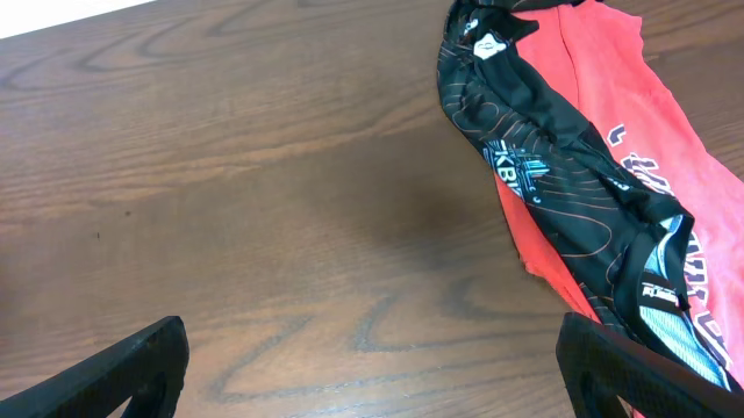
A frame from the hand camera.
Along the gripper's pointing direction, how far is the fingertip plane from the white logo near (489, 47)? 383 mm
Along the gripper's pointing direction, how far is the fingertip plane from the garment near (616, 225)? 214 mm
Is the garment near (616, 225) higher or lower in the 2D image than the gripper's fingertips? Higher
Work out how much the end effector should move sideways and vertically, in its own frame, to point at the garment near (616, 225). Right: 210 mm; down: 76 mm
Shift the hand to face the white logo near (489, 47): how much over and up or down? Right: 132 mm; up: 60 mm
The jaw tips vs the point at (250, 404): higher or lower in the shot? Higher
